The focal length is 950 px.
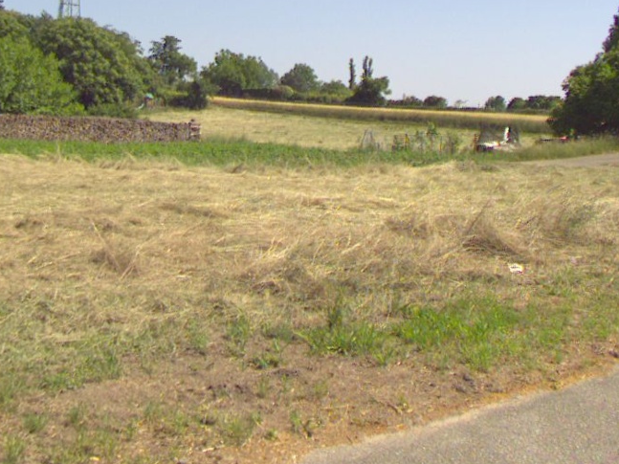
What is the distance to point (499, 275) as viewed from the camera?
8.15 m

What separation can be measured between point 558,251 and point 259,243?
2994 millimetres

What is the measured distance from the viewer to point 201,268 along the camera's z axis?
29.0 feet

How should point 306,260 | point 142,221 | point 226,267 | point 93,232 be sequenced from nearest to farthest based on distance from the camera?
1. point 306,260
2. point 226,267
3. point 93,232
4. point 142,221

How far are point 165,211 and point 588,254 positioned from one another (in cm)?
560

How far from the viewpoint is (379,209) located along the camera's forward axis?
48.2 feet

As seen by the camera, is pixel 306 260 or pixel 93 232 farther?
pixel 93 232

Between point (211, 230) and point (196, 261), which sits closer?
point (196, 261)

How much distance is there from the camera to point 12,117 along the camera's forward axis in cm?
4856

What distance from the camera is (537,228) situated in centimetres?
1011

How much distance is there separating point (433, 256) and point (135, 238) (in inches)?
126

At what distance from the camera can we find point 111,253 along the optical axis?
8.90 m

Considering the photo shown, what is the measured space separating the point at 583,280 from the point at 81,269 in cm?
427

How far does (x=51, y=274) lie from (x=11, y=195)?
7.46 metres

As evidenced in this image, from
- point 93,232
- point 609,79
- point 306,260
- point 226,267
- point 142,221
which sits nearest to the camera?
point 306,260

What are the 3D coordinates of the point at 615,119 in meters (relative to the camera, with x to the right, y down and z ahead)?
(18.59, -6.84, 61.47)

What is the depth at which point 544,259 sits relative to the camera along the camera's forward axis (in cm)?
912

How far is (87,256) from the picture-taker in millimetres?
8981

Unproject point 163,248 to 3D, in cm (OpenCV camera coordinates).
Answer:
(-147, 16, 937)

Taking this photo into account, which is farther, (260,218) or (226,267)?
(260,218)

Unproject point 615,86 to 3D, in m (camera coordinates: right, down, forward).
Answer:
(17.52, -8.28, 57.61)

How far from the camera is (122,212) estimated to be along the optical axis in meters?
12.4

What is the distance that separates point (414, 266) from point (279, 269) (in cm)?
114
